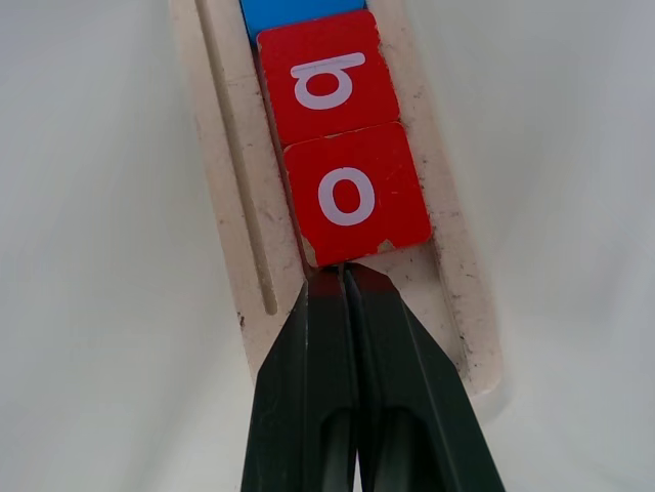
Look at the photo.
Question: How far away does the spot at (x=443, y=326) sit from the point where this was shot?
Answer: 10.3 centimetres

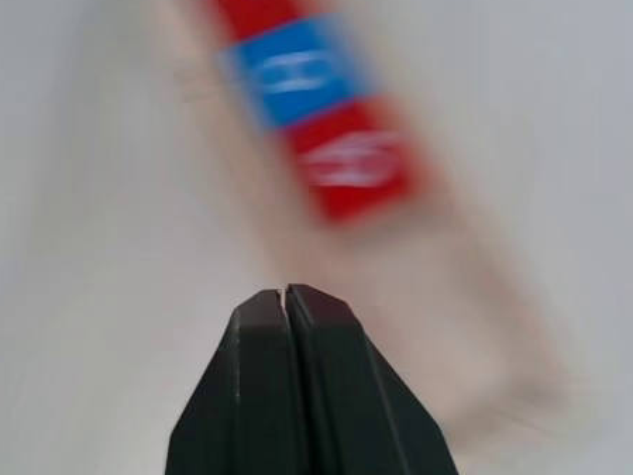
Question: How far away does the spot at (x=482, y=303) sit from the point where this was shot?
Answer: 17.7 centimetres

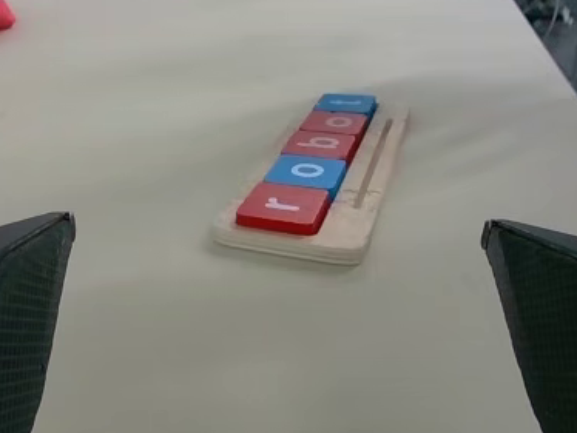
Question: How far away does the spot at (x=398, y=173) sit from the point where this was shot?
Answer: 27.5 centimetres

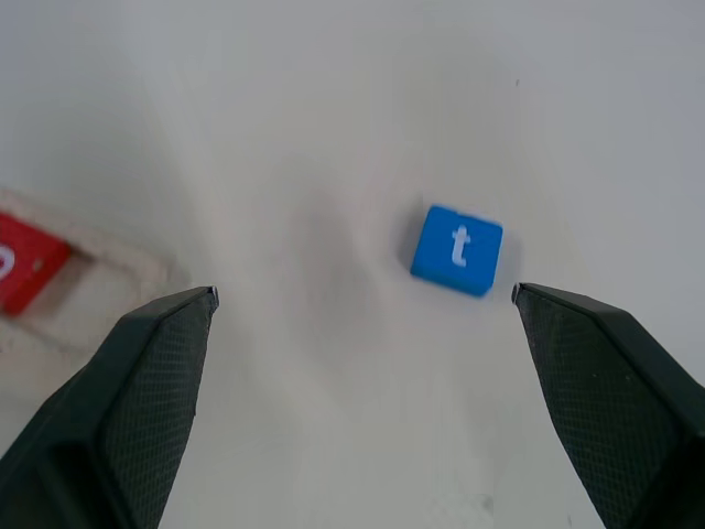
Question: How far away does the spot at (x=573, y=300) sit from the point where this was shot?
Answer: 8.5 centimetres

